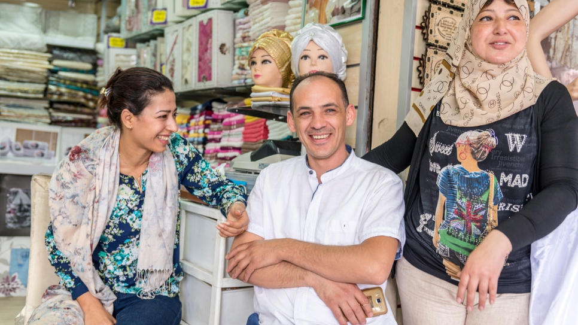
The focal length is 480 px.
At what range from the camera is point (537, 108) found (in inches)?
55.7

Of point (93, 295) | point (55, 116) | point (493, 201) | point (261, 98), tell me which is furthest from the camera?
point (55, 116)

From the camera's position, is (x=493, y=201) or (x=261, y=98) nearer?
(x=493, y=201)

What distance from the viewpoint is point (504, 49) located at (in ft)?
4.84

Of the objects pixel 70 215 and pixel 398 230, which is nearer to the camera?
pixel 398 230

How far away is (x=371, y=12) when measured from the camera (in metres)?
2.27

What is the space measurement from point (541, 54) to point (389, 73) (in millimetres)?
656

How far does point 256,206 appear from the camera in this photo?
1867 mm

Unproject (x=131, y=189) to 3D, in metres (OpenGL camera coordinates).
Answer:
(-0.66, -0.11, -2.04)

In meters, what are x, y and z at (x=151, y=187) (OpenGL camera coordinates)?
(-0.58, -0.11, -2.03)

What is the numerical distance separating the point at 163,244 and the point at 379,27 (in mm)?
1397

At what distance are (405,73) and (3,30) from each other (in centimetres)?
411

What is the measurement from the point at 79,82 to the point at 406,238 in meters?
4.23

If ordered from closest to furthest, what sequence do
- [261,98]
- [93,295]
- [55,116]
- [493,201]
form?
[493,201] → [93,295] → [261,98] → [55,116]

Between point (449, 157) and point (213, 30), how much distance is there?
2688 millimetres

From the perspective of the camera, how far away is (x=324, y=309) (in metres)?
1.61

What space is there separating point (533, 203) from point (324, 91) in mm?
789

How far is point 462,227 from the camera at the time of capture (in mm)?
1477

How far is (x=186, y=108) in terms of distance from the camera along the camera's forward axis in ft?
15.5

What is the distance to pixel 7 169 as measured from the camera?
366 centimetres

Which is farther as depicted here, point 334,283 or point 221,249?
point 221,249

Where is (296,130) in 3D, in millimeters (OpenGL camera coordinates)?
(28, 122, -1834)

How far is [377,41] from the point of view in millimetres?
2301
